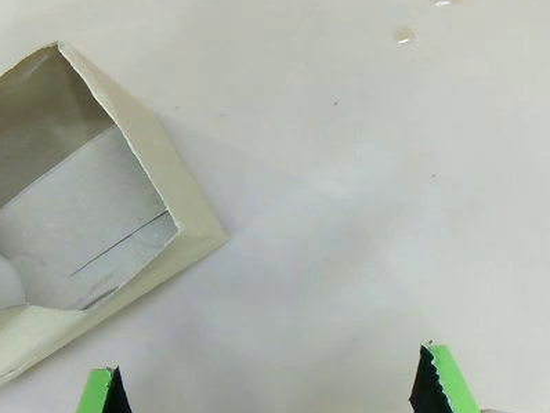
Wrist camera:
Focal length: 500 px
The carrier at x=64, y=184 appears at a camera distance of 25.2 cm.
The 3D distance between the carrier at x=64, y=184 and pixel x=160, y=78 comes to 7.7 cm.
Measured from the camera, pixel x=310, y=341 is 23.1 cm away.
Measured from the camera, pixel x=511, y=303 is 22.5 cm away.
Pixel x=174, y=167 lies at roughly 22.1 cm from the camera.
The range from the camera to pixel x=481, y=370 is 22.2 cm.
Pixel x=355, y=217 lies at a distance from pixel x=174, y=167 of about 8.7 cm.
